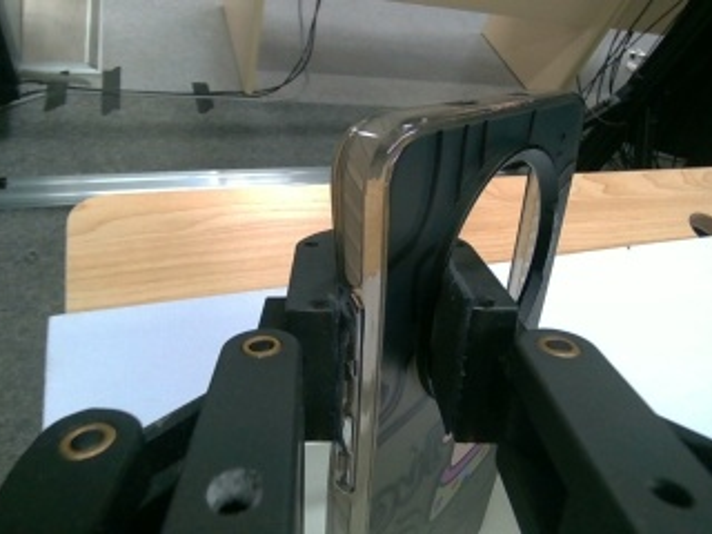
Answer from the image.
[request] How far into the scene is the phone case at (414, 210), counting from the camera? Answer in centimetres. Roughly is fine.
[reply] Looks like 8 centimeters.
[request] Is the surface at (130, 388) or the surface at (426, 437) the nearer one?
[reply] That's the surface at (426, 437).
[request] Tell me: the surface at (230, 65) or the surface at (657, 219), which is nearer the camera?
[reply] Closer: the surface at (657, 219)
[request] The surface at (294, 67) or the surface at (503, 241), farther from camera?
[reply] The more distant is the surface at (294, 67).
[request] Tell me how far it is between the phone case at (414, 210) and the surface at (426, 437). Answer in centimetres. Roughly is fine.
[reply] My estimate is 5 centimeters.
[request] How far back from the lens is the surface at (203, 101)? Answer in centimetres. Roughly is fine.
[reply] Estimated at 145 centimeters.
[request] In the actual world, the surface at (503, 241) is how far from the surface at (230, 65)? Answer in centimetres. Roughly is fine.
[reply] I get 147 centimeters.
